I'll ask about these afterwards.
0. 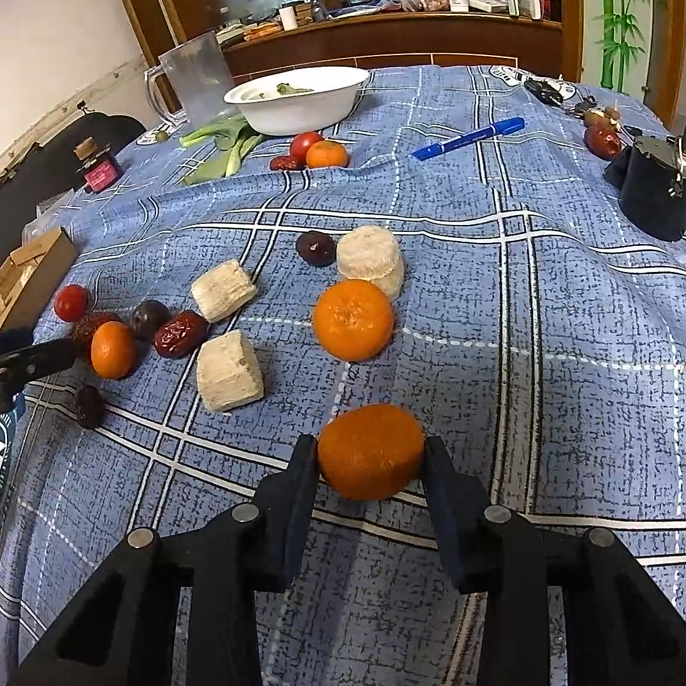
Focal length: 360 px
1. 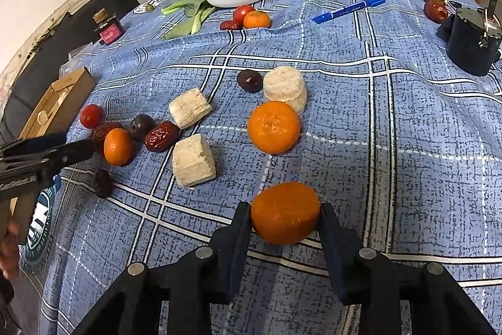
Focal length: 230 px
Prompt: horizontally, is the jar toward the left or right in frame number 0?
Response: left

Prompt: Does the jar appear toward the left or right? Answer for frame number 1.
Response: left

